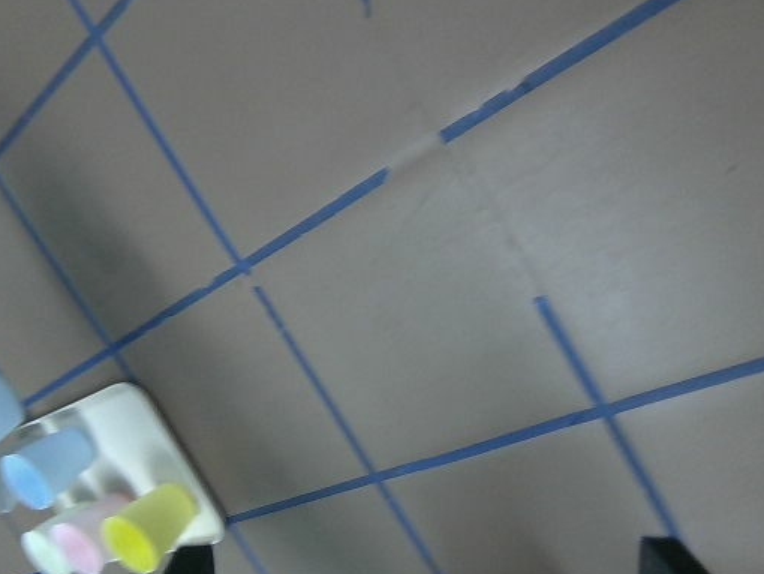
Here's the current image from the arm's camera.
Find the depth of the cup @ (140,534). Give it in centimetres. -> ~75.9 centimetres.
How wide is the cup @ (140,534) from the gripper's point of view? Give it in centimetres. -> ~6.6 centimetres.
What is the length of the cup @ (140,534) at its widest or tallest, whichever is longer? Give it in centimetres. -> ~10.6 centimetres.
